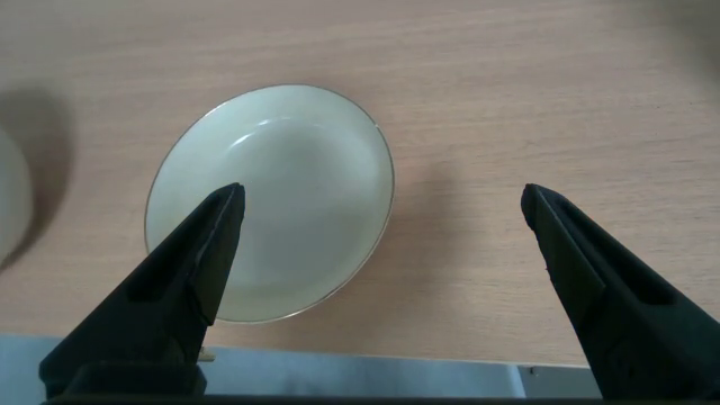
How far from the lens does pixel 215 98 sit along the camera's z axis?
26.3 centimetres

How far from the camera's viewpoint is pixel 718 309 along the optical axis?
0.521 ft

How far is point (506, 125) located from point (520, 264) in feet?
0.281

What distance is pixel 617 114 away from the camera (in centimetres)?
21.1

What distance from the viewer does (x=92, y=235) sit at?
0.222 meters

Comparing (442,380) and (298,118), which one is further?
(298,118)

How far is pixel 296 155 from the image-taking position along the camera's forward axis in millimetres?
227

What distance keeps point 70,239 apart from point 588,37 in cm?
35.4

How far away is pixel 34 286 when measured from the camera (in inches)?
8.34

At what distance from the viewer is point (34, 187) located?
25.0cm

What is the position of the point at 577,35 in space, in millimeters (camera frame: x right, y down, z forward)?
(147, -110, 243)

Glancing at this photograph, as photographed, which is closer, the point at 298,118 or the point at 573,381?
the point at 573,381

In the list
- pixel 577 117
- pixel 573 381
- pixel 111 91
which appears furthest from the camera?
pixel 111 91

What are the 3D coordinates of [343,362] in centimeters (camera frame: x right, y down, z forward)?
(-0.7, 7.8, 17.7)

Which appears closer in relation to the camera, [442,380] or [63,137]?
[442,380]

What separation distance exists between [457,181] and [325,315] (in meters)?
0.101

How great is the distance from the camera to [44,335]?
0.647 feet

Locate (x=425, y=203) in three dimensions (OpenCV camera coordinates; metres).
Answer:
(0.037, 0.001, 0.201)

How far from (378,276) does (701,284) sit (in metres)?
0.146

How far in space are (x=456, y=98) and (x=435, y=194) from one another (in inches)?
2.76

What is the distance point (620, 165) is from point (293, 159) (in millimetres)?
183

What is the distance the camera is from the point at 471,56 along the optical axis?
247 millimetres

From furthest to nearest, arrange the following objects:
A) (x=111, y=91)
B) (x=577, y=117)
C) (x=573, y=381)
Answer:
(x=111, y=91) → (x=577, y=117) → (x=573, y=381)
